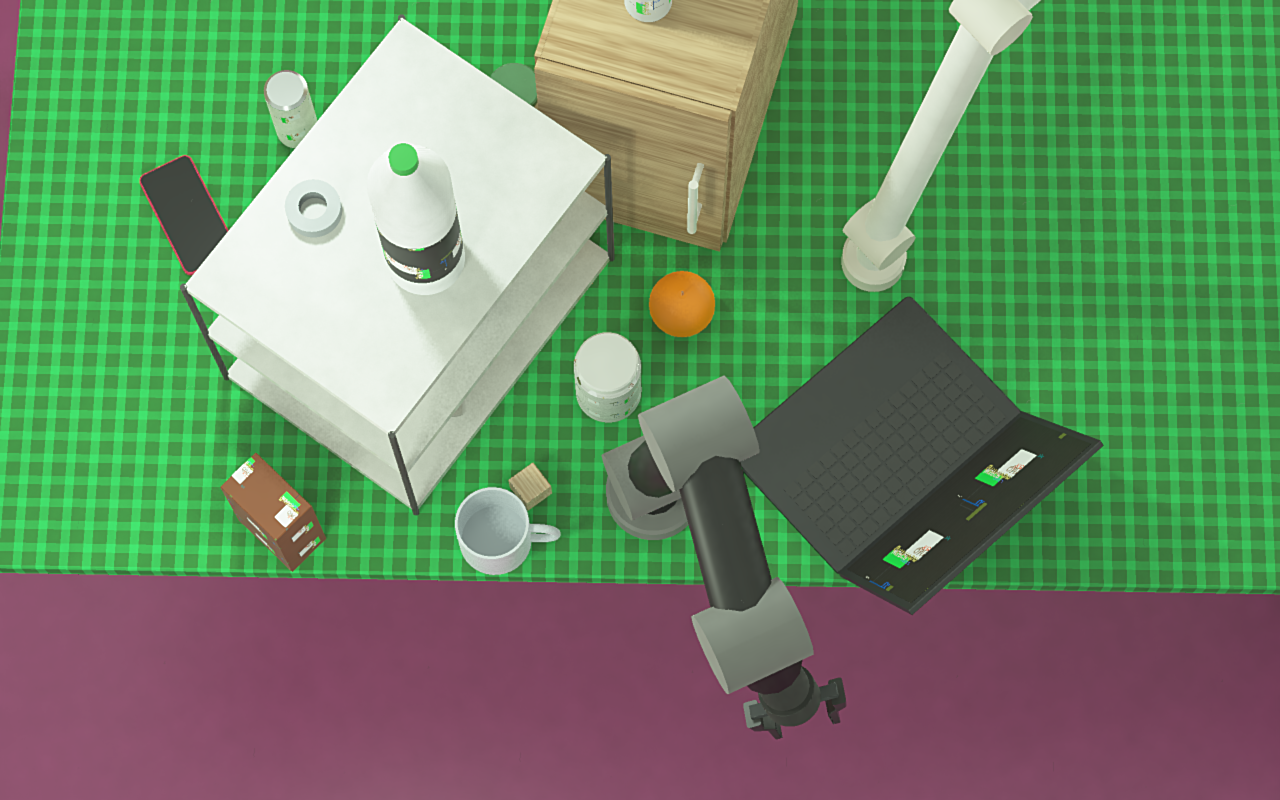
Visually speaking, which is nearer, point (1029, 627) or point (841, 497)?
point (841, 497)

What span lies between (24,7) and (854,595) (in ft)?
4.967

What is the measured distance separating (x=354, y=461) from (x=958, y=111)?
86.1cm

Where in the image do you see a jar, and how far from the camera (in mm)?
(607, 377), 3470 mm

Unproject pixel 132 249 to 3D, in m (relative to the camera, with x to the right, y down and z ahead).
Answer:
(-0.629, -0.187, 3.654)

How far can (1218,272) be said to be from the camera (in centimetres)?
363.9

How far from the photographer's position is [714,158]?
10.992 ft

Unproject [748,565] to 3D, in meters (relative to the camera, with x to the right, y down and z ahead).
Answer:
(0.107, 0.163, 2.905)

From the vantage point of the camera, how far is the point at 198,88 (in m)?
3.714

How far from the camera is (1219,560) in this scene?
3.536 metres

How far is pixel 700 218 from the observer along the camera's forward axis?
3553mm

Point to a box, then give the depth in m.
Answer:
(273, 512), 3.393 m

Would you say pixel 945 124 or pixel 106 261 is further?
pixel 106 261

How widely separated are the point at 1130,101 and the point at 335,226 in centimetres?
105.8

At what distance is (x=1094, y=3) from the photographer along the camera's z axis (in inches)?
147.30

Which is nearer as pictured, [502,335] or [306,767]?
[502,335]

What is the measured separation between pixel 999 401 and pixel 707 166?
0.492m

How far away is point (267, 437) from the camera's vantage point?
141.13 inches

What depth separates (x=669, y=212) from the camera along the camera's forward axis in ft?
11.698
